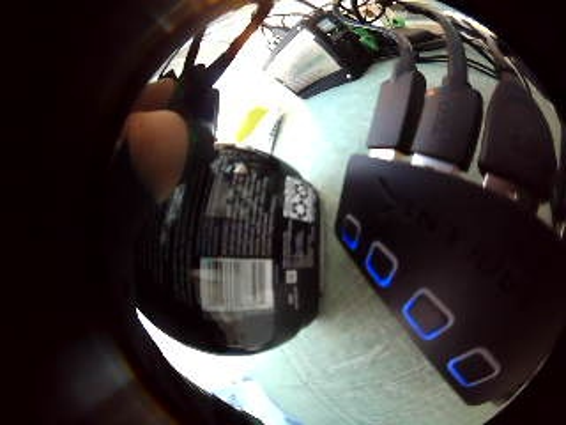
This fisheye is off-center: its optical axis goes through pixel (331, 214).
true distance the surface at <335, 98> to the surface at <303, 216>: 152 millimeters
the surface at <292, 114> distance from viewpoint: 218 millimeters
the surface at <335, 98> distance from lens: 138 millimeters
